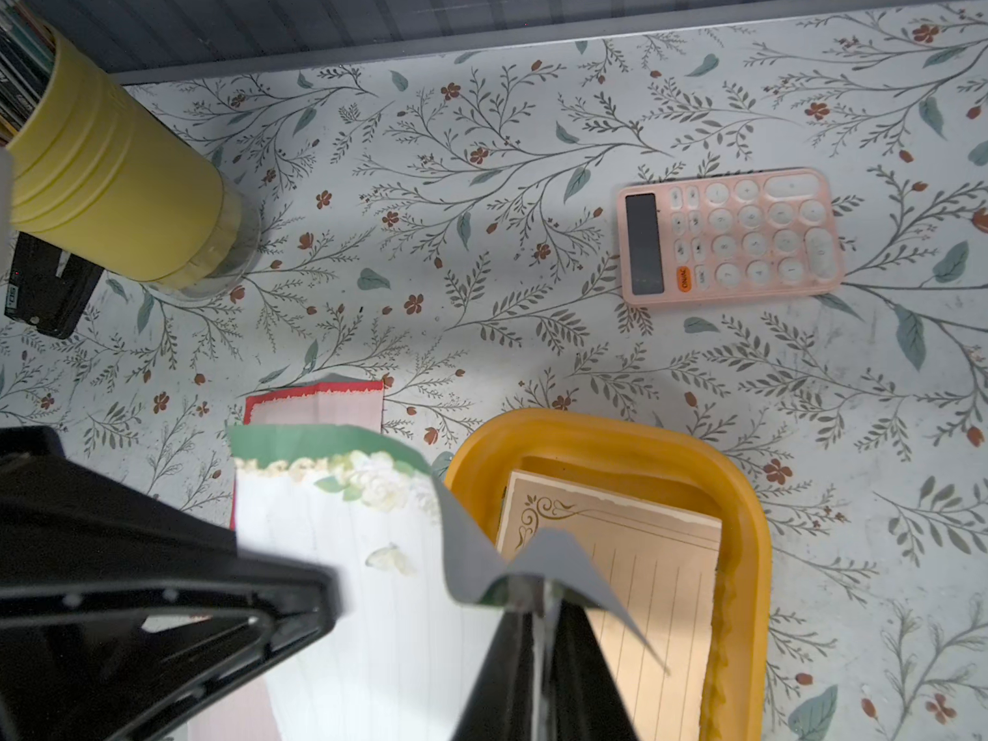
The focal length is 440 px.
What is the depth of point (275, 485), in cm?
11.4
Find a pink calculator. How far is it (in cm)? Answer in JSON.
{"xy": [730, 236], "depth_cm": 30.1}
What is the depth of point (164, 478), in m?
0.353
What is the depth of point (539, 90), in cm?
38.1
